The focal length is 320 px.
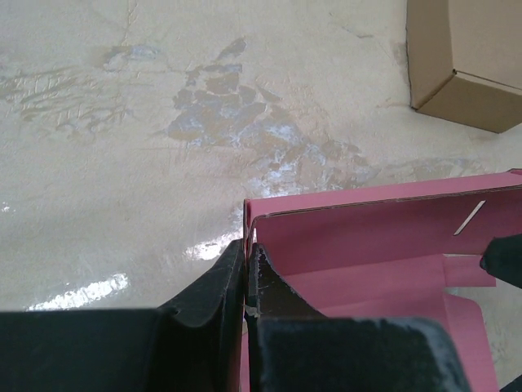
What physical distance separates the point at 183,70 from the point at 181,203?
0.376ft

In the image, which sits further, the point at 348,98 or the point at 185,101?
the point at 348,98

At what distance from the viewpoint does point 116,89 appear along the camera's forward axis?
0.804 feet

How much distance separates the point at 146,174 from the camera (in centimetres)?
22.8

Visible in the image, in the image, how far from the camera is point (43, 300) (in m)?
0.192

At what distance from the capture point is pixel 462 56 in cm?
25.1

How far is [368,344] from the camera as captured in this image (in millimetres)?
32

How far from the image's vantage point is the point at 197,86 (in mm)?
259

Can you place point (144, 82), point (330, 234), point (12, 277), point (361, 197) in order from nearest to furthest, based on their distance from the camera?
point (361, 197), point (330, 234), point (12, 277), point (144, 82)

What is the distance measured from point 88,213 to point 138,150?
0.186 feet

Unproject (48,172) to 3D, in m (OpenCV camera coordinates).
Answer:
(-0.150, -0.018, 0.216)

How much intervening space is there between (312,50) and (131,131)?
0.176m

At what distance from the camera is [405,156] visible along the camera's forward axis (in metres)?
0.274

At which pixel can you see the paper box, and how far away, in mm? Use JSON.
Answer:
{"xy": [367, 237], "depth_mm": 175}

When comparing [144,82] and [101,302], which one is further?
[144,82]

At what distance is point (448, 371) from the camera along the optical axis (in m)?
0.031

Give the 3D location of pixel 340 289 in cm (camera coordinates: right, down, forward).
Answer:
(4.8, 5.8, 20.4)

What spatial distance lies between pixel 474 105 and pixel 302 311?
280mm
